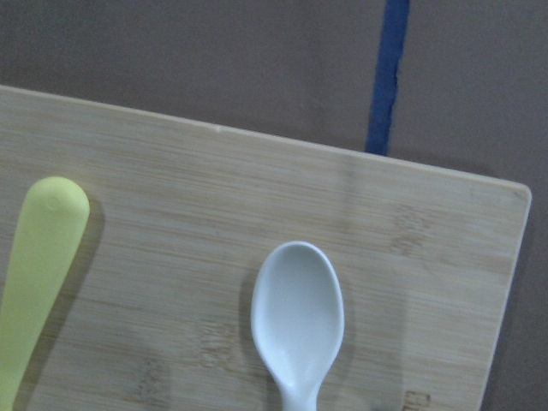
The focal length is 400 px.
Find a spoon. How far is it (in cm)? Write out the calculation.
Position in the image: (297, 312)
Endpoints: (252, 326), (343, 326)
Span in pixels = 343 - 252 = 91 px
True span ≈ 3.3 cm
Depth = focal length * true span / span in pixels = 400 * 3.3 / 91 = 14.5 cm
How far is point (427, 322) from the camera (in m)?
0.151
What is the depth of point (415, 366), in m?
0.153
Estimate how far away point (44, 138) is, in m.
0.146
